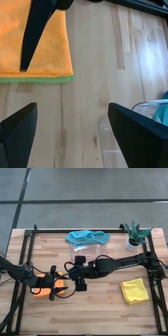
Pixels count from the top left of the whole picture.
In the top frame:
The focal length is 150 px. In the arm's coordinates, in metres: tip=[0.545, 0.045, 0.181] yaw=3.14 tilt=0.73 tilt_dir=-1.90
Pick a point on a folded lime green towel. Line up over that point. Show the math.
Folded lime green towel: at (31, 80)
Where the gripper would land: (41, 125)
Gap right in the image ≈ -0.025 m
Gap up in the image ≈ 0.080 m
Image right, in the arm's axes = (cos(yaw), sin(yaw)) = (cos(3.14), sin(3.14)) = (-1.000, 0.002)
Image up, in the arm's axes = (-sin(yaw), cos(yaw)) = (-0.002, -1.000)
Move = gap right · image right + gap up · image up = -0.025 · (-1.000, 0.002) + 0.080 · (-0.002, -1.000) = (0.025, -0.080) m
Goal = tip + move = (0.545, 0.045) + (0.025, -0.080) = (0.570, -0.035) m
Distance to move = √(0.025² + (-0.080)²) = 0.084 m
Lined up to begin with (within 0.02 m)? 0.084 ≥ 0.02, so no
